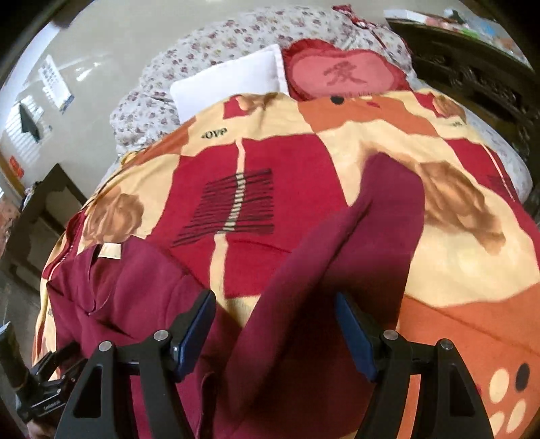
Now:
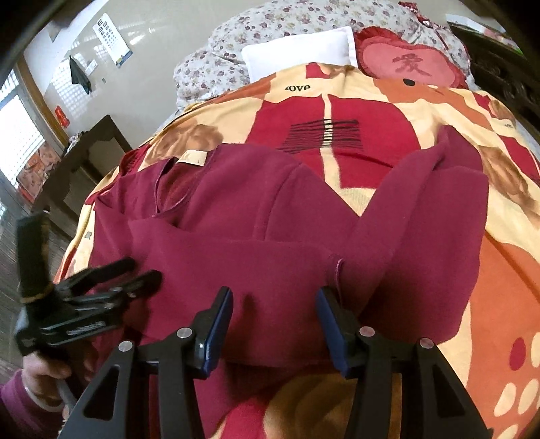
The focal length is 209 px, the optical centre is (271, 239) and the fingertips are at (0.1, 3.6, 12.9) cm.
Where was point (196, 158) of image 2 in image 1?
[113, 251]
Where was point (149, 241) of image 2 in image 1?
[92, 337]
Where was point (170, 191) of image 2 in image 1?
[99, 286]
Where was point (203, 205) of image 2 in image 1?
[124, 306]
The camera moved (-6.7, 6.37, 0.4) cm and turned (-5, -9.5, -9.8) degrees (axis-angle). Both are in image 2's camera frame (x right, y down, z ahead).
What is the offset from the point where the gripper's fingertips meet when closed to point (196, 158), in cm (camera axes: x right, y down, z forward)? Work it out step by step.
In image 1: (113, 251)
Lens distortion: too large to triangulate
Estimated depth ~ 23.0 cm
Right of the camera ~ -9.1 cm
Down from the camera ~ -9.9 cm
Offset = (right, down, depth) - fingertips = (-9.1, -9.9, 23.0) - (0.1, 3.6, 12.9) = (-9.2, -13.5, 10.1) cm
Between the fingers? no
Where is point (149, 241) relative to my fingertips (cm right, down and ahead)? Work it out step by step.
In image 1: (92, 337)
Lens distortion: too large to triangulate
Estimated depth ~ 20.1 cm
Right of the camera ~ -13.3 cm
Down from the camera ~ 0.2 cm
Offset = (right, down, depth) - fingertips = (-13.3, 0.2, 20.1) - (0.1, 3.6, 12.9) = (-13.4, -3.4, 7.2) cm
Between the fingers? no
